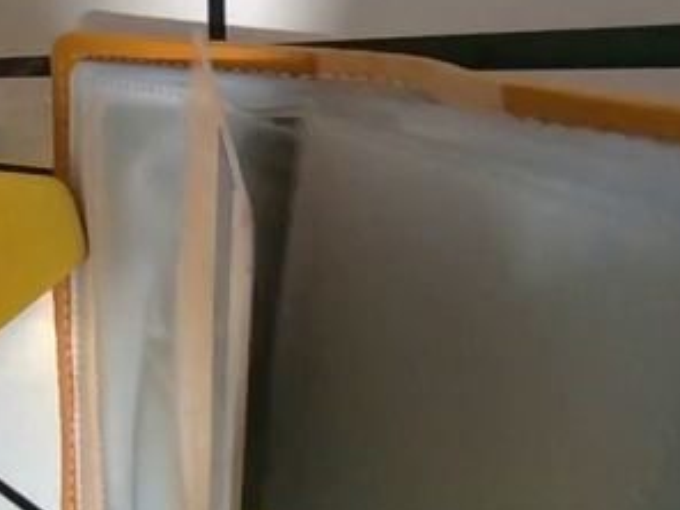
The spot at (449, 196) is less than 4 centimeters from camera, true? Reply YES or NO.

NO

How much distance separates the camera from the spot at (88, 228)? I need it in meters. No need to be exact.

I'd say 0.15 meters.

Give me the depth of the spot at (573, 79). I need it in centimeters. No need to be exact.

I'd say 10 centimeters.

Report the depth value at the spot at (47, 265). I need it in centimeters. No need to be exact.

About 14 centimeters from the camera.

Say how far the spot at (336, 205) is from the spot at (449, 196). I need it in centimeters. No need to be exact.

It comes to 2 centimeters.

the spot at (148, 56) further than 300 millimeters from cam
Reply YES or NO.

NO

